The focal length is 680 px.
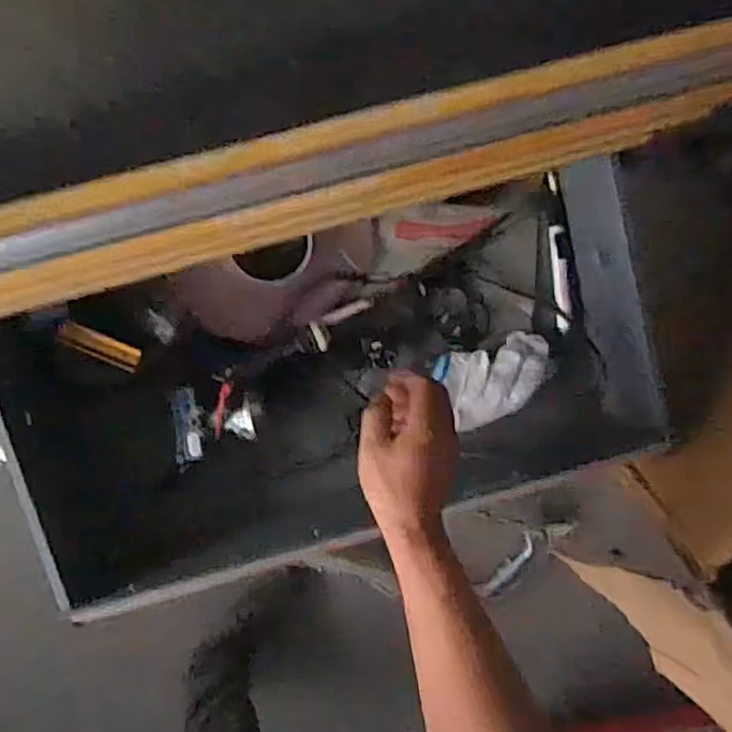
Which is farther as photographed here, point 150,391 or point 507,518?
point 507,518

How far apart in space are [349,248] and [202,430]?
22.5 centimetres

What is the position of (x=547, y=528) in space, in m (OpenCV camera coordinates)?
(0.304, 0.273, 1.142)

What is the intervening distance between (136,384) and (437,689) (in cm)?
38.0

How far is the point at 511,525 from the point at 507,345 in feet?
1.836

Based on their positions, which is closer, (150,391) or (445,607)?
(445,607)

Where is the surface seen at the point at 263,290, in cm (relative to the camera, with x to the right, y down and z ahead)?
(-9.9, -7.2, 65.5)

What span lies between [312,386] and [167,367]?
0.462 ft

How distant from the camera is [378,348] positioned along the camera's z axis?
2.216 feet

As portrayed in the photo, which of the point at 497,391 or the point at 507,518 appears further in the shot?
the point at 507,518

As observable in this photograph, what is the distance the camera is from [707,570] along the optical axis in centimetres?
55.1

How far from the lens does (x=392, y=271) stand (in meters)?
0.661

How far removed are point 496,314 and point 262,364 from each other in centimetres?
24.6

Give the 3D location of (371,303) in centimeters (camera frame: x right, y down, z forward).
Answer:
(0.5, -6.1, 66.6)

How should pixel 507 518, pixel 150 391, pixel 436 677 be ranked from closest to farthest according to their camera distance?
pixel 436 677
pixel 150 391
pixel 507 518

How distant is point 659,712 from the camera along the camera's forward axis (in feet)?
4.033

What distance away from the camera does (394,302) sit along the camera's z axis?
66.8 cm

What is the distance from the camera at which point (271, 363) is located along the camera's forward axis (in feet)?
2.192

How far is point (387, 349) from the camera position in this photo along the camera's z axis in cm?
67.6

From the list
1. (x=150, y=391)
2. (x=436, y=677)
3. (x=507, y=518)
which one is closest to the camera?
(x=436, y=677)

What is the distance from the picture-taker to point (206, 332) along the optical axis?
65.6cm

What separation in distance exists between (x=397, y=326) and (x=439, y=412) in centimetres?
14.0

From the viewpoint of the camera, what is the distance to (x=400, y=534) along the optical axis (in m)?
0.496
